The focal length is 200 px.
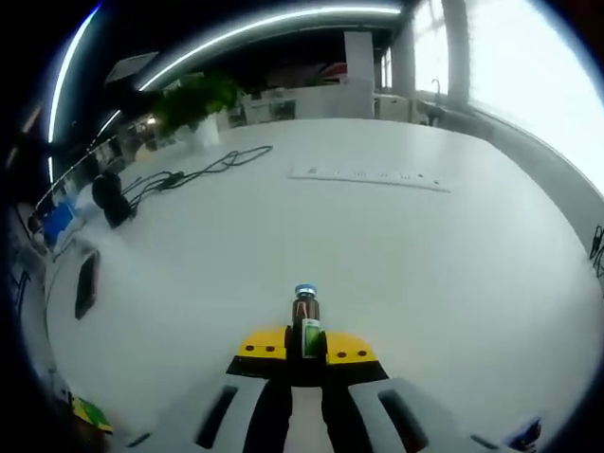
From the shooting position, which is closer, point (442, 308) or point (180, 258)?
point (442, 308)

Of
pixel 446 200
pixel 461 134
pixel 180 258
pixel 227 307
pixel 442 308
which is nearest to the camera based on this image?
pixel 442 308

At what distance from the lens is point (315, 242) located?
22.8 cm

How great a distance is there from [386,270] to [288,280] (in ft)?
0.318

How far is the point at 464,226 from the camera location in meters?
0.212

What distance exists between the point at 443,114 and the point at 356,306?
1.567 meters

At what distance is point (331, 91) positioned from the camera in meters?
1.006

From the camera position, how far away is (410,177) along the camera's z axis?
0.323 meters

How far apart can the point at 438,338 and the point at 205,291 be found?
229mm

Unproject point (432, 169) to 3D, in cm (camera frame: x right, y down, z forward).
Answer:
(27.2, -12.4, 34.7)

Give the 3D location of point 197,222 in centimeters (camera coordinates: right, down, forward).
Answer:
(-16.9, -0.8, 29.6)

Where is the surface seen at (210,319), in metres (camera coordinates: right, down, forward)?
(-0.089, 0.088, 0.164)

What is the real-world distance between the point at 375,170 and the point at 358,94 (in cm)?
93.5

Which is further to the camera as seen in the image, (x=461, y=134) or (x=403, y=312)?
(x=461, y=134)

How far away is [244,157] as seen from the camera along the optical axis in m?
0.508

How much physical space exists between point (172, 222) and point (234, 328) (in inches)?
10.08

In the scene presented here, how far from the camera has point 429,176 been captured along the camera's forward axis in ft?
1.055

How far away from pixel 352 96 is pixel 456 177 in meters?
0.950

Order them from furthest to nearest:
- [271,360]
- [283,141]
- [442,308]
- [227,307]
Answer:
1. [283,141]
2. [227,307]
3. [442,308]
4. [271,360]

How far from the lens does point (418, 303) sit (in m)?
0.148

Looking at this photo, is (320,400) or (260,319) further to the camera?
(260,319)

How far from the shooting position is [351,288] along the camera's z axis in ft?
0.572

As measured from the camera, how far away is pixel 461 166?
36.0 centimetres
